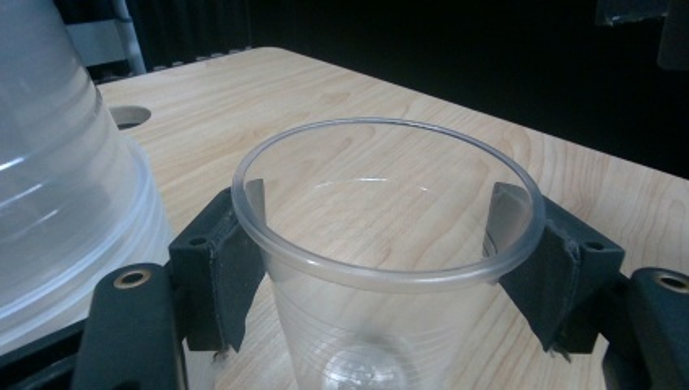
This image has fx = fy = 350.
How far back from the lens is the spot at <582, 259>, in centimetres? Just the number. 6.0
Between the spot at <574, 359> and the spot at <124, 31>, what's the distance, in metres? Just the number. 1.706
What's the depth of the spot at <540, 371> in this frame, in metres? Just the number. 0.146
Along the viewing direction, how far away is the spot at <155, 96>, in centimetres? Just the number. 33.9
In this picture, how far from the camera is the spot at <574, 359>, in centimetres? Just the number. 15.1
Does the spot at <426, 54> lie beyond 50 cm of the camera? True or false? True.
